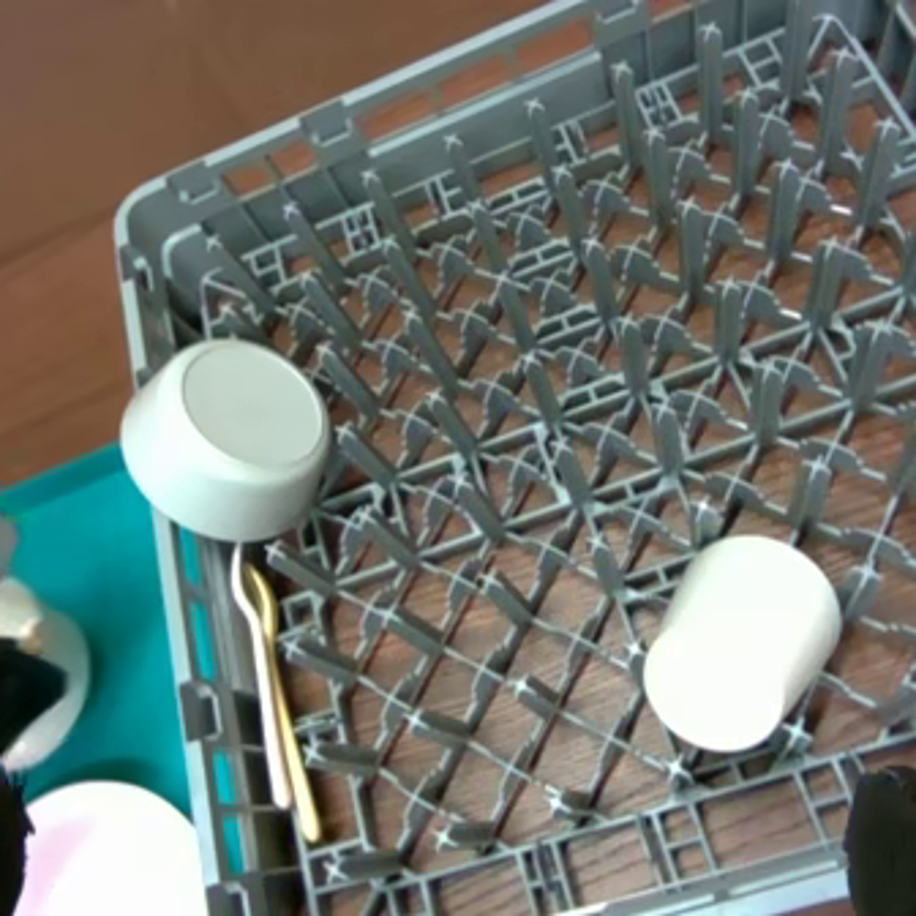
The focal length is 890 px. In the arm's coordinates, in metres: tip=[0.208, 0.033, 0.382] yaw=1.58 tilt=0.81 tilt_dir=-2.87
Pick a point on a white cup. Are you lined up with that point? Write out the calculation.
White cup: at (742, 650)
Spot straight below the gripper: (639, 805)
Offset right in the image ≈ 0.051 m
Offset up in the image ≈ 0.058 m
Image right, in the arm's axes = (cos(yaw), sin(yaw)) = (cos(1.58), sin(1.58)) = (-0.009, 1.000)
Image up, in the arm's axes = (-sin(yaw), cos(yaw)) = (-1.000, -0.009)
Move = offset right × image right + offset up × image up = 0.051 × (-0.009, 1.000) + 0.058 × (-1.000, -0.009) = (-0.058, 0.050) m
Target = tip + move = (0.208, 0.033) + (-0.058, 0.050) = (0.150, 0.083) m
Length of the move = √((-0.058)² + 0.050²) = 0.077 m
Lined up (within 0.02 m)? 0.077 ≥ 0.02, so no
